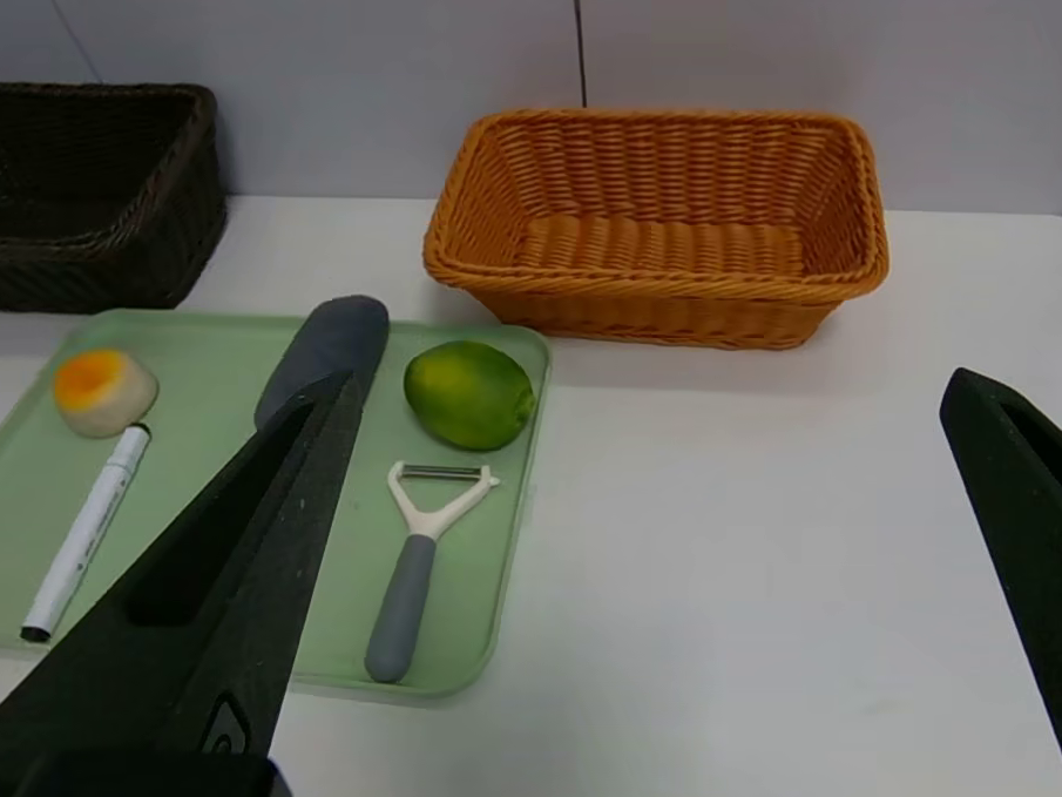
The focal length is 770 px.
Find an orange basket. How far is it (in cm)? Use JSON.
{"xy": [656, 227], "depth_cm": 62.2}
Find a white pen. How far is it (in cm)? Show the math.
Position in the image: (88, 526)
Edge pixels: (30, 641), (141, 425)
Size in pixels = √((141 - 30)² + (641 - 425)²) = 243 px
True size ≈ 14.7 cm
Distance from the camera = focal length · true size / size in pixels = 770 · 14.7 / 243 = 46.6 cm
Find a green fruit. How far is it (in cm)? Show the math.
Position in the image: (468, 391)
Edge pixels: (414, 358), (521, 429)
Size in pixels = √((521 - 414)² + (429 - 358)²) = 128 px
True size ≈ 7.9 cm
Distance from the camera = focal length · true size / size in pixels = 770 · 7.9 / 128 = 47.5 cm
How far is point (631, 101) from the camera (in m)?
0.588
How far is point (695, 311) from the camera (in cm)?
49.6
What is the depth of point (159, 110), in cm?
61.6
